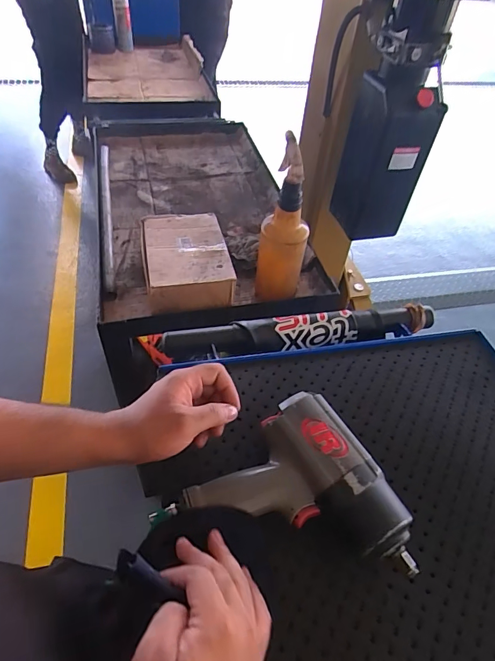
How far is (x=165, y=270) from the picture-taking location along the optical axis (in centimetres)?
76.6

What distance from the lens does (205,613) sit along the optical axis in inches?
10.82

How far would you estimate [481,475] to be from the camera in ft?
1.495

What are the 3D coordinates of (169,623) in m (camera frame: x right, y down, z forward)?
(-0.050, 0.190, 0.273)

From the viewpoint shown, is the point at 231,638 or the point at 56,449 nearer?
the point at 231,638

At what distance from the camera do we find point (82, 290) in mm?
2020

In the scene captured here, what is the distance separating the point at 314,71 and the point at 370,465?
142.2 cm

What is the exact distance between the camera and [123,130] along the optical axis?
1.340 meters

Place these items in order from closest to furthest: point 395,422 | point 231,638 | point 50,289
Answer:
point 231,638
point 395,422
point 50,289

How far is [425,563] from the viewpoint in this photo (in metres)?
0.397

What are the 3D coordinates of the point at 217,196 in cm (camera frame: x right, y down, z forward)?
(-7.9, -34.9, 109.7)

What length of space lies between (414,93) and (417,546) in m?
1.042

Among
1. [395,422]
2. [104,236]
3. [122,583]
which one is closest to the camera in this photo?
[122,583]

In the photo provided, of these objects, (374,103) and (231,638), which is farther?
(374,103)

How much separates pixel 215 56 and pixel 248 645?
248.0 centimetres

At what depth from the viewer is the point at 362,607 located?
372 millimetres

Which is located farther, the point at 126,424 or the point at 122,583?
the point at 126,424

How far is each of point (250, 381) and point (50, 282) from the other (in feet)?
6.101

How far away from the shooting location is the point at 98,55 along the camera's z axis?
1899mm

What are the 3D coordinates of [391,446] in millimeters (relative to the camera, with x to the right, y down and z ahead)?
(162, 131, 474)

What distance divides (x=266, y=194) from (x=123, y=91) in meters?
0.848

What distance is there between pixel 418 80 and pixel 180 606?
46.01 inches

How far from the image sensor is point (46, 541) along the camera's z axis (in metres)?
0.576
